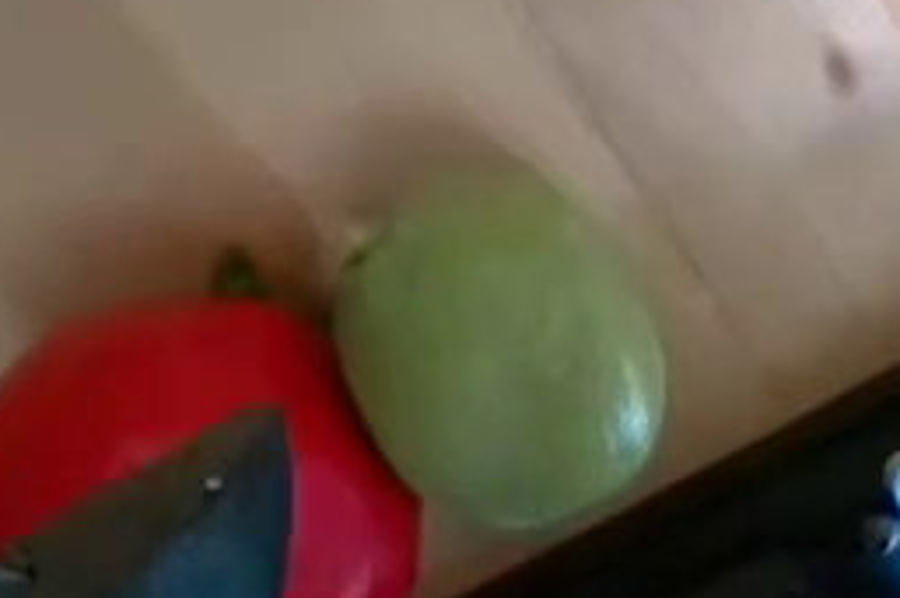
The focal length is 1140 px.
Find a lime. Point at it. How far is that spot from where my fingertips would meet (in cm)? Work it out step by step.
Where the fingertips would meet: at (643, 460), depth ≈ 10.9 cm
Lime: at (506, 351), depth ≈ 15.0 cm
Forward = object depth - fingertip depth = 15.0 - 10.9 = 4.1 cm
Right of the fingertips ≈ -1.4 cm
Down from the fingertips ≈ -0.7 cm
Total distance = √(forward² + right² + down²) = √(4.1² + (-1.4)² + (-0.7)²) = 4.4 cm
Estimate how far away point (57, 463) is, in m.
0.152
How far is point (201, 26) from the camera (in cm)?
16.4
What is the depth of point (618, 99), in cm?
17.3
